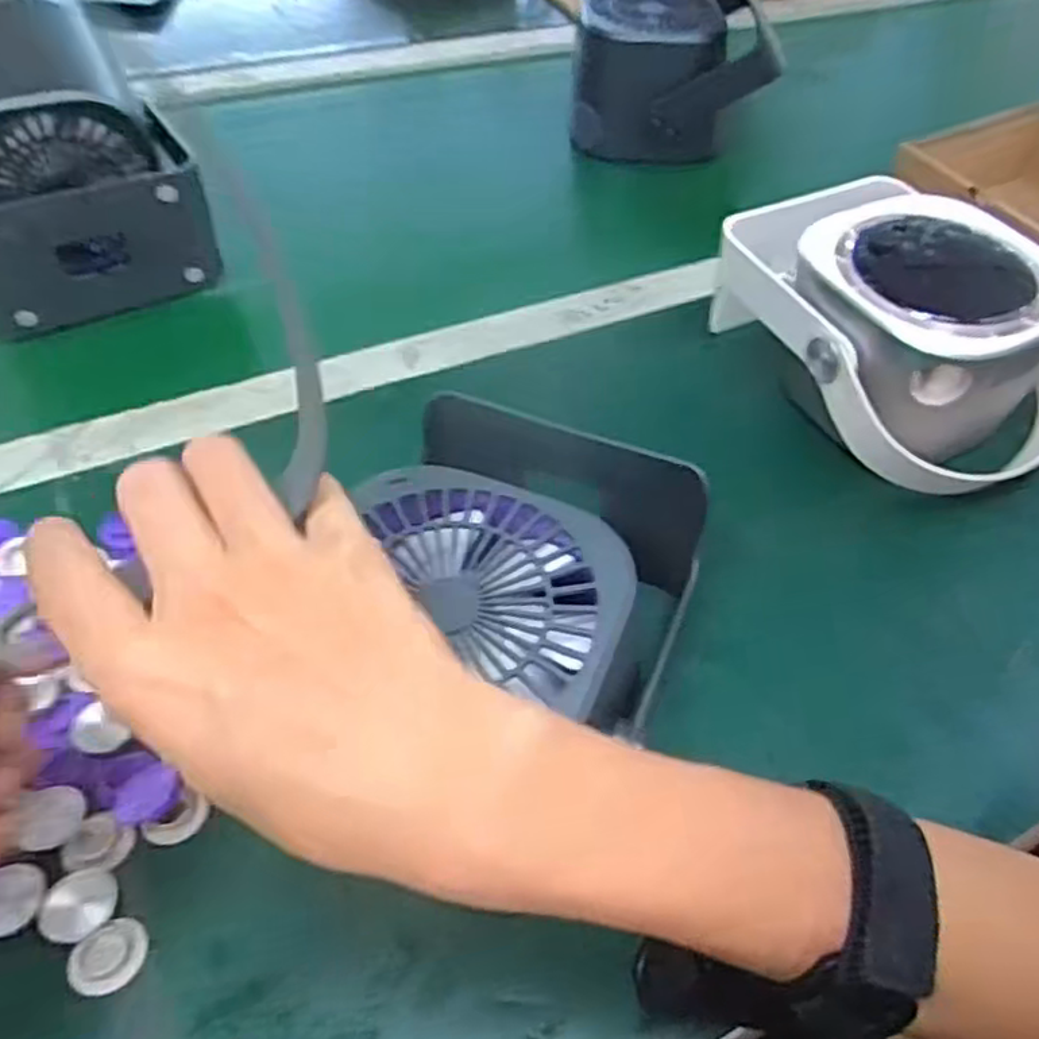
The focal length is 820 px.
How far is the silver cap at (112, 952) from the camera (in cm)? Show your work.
Endpoints: (68, 957), (147, 957)
Physical span ≈ 2.9 cm
Span in the image = 147 − 68 = 79 px
Depth = focal length × physical span / span in the image = 820 × 2.9 / 79 = 30.1 cm
